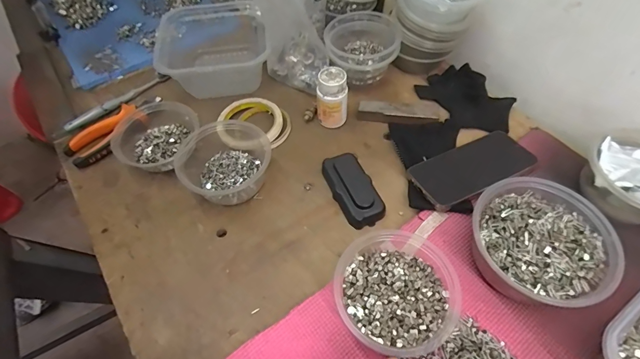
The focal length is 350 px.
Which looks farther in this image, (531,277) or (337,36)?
(337,36)

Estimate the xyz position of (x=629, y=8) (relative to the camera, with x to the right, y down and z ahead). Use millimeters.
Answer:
(347, -192, 398)

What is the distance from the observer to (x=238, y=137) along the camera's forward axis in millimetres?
514

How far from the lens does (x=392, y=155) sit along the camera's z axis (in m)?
0.508

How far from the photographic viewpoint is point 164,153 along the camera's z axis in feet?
1.624

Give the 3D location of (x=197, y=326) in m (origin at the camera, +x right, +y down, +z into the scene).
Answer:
(-0.133, 0.160, 0.384)

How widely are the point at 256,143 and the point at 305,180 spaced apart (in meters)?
0.087

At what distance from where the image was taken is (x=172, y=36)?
588mm

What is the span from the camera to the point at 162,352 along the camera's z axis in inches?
14.57

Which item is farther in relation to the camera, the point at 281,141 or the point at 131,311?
the point at 281,141

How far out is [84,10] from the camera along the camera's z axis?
2.227 ft

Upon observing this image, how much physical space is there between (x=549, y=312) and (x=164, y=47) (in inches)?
24.74

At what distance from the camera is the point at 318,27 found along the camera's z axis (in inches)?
23.20

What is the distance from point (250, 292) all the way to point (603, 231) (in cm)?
37.7

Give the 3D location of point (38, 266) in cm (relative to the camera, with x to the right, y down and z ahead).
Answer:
(-46.9, 14.6, 59.1)

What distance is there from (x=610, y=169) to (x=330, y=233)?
334 mm

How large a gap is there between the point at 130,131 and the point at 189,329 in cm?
29.1

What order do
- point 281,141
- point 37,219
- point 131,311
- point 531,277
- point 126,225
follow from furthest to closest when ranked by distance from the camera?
point 37,219
point 281,141
point 126,225
point 131,311
point 531,277

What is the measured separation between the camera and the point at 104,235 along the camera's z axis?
0.442 meters

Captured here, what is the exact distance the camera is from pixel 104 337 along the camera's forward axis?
40.59 inches

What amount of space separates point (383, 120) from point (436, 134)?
0.260 ft

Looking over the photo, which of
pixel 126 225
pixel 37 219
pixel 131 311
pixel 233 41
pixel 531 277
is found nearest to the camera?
pixel 531 277

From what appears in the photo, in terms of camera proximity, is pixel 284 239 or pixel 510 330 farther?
pixel 284 239
